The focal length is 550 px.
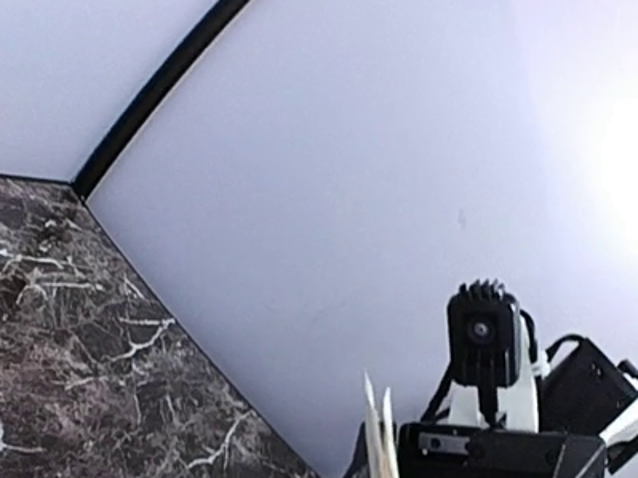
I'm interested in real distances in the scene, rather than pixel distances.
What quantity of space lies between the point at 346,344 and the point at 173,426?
290 millimetres

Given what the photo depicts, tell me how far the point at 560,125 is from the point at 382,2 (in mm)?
322

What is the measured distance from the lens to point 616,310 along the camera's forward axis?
0.670 metres

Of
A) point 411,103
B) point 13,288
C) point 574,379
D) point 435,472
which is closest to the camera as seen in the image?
point 435,472

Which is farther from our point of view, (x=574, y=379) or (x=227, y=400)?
(x=227, y=400)

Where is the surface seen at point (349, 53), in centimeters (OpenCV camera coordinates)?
(4.2, -27.9, 79.5)

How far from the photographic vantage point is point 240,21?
33.58 inches

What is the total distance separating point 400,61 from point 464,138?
14.9 centimetres

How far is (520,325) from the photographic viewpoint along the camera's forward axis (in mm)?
266

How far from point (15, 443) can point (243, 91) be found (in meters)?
0.614

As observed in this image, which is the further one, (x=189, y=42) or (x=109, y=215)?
(x=109, y=215)

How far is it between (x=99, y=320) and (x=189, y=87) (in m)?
0.423

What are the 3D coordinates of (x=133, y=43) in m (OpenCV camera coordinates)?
(-0.284, -0.296, 0.770)

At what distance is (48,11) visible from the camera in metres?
0.598

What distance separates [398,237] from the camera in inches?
30.14

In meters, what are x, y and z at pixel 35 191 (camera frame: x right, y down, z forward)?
(-0.425, -0.077, 0.752)

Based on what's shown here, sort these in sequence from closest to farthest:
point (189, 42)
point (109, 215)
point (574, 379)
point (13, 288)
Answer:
point (574, 379)
point (13, 288)
point (189, 42)
point (109, 215)

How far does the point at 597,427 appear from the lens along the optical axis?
0.297 meters

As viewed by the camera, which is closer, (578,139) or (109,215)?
(578,139)

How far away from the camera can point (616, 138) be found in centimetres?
67.6

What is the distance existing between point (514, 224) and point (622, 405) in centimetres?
45.0

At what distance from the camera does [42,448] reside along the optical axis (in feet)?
1.392

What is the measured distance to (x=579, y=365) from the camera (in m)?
0.313
